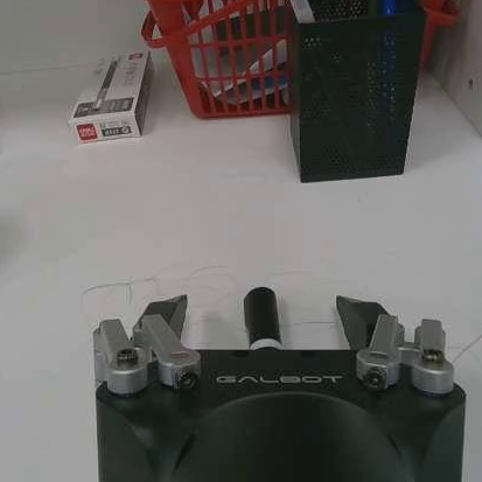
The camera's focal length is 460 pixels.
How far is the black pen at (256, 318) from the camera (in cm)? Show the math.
Physical size: about 1.6 cm
Edge pixels: (244, 320), (277, 317)
Size in pixels = sqrt((277 - 244)^2 + (320 - 317)^2) = 33 px
Distance from the camera = focal length * physical size / size in pixels = 460 * 1.6 / 33 = 22.3 cm
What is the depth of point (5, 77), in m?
0.54
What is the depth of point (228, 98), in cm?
38.8
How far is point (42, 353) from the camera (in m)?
0.23
